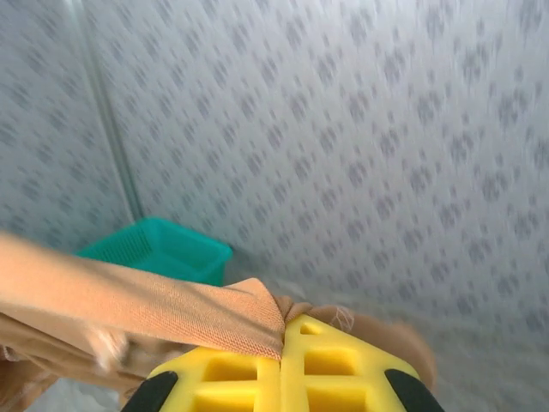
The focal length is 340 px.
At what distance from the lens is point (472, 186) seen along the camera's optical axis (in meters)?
0.572

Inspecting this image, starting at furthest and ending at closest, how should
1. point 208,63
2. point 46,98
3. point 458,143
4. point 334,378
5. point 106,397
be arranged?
point 46,98, point 208,63, point 106,397, point 458,143, point 334,378

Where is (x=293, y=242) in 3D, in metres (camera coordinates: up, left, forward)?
(-0.087, -0.044, 0.807)

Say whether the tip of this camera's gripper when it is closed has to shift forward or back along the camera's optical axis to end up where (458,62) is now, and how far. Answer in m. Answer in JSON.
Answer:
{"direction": "forward", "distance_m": 0.410}

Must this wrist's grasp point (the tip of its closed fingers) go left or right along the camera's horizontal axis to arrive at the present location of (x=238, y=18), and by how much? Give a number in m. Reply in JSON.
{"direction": "left", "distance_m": 0.072}

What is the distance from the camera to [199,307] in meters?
0.079

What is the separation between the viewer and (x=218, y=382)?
61mm

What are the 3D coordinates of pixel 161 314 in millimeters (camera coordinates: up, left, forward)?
(-25, 26, 76)

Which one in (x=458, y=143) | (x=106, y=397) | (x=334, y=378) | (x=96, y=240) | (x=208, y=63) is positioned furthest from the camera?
(x=96, y=240)

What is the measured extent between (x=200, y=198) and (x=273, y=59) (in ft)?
1.350

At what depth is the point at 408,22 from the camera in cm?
50.9

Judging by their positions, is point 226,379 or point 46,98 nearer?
point 226,379

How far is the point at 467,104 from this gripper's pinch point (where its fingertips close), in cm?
55.9

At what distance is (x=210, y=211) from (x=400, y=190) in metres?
0.486

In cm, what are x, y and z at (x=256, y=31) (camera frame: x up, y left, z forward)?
(32.7, 3.7, 62.2)

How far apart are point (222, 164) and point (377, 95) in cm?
38.6

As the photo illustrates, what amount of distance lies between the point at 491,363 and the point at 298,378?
69.3 cm

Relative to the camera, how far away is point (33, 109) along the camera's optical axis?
0.738 metres

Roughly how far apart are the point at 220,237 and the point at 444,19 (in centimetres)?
69.0

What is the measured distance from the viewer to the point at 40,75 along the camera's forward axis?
0.741 metres

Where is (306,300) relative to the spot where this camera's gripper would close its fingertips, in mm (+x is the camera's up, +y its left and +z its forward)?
(-181, -70, 674)

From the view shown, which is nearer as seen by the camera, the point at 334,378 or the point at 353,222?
the point at 334,378

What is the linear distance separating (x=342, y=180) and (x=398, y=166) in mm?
112

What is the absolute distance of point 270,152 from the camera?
725 mm

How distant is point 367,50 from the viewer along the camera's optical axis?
55.2cm

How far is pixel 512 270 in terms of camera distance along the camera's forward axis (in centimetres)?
60.3

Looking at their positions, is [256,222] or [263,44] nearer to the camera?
[263,44]
